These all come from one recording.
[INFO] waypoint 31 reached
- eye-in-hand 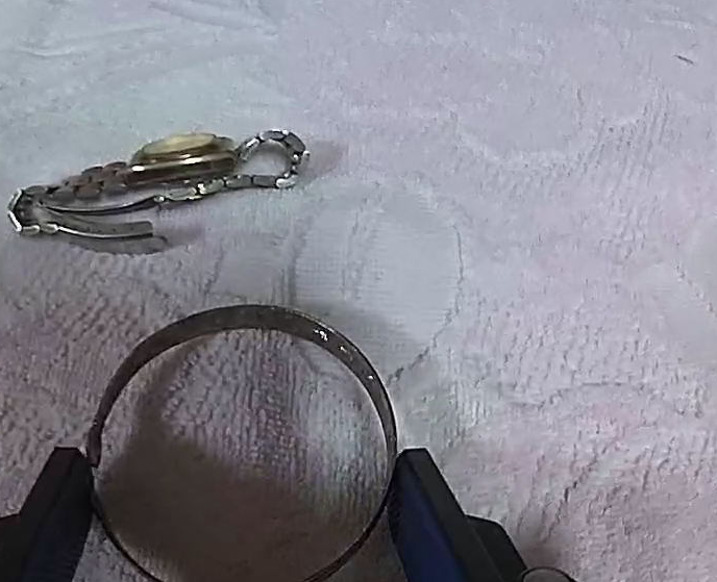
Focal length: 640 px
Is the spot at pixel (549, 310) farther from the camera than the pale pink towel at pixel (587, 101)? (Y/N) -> N.
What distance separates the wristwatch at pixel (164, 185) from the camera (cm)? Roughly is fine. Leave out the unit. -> 16
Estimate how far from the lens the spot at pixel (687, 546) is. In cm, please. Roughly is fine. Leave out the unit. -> 12
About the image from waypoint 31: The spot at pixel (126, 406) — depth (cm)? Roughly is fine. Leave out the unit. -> 13
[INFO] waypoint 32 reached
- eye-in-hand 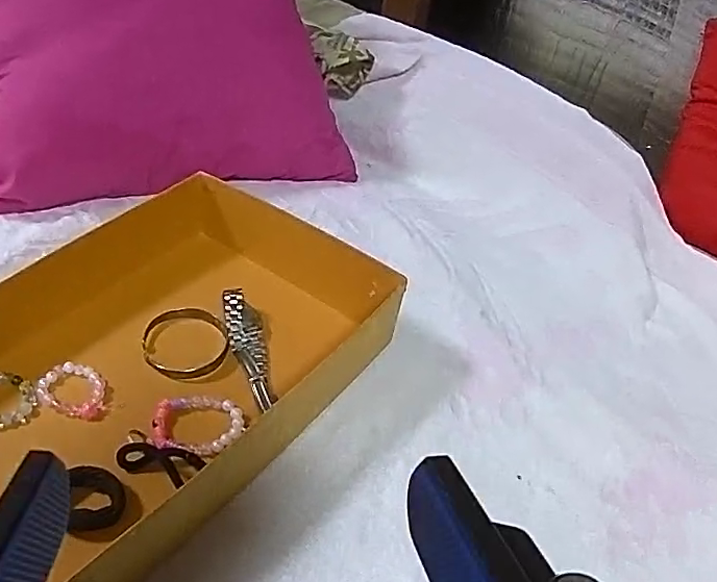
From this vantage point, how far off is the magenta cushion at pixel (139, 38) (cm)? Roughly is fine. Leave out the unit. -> 53
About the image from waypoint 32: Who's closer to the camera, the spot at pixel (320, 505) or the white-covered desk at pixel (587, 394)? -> spot at pixel (320, 505)
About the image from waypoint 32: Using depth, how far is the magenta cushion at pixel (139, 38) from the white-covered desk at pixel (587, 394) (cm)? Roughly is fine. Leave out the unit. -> 50
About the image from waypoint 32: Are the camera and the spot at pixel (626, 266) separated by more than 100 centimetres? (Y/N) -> N.
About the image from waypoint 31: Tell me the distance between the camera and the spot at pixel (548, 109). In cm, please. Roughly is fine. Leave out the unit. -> 19
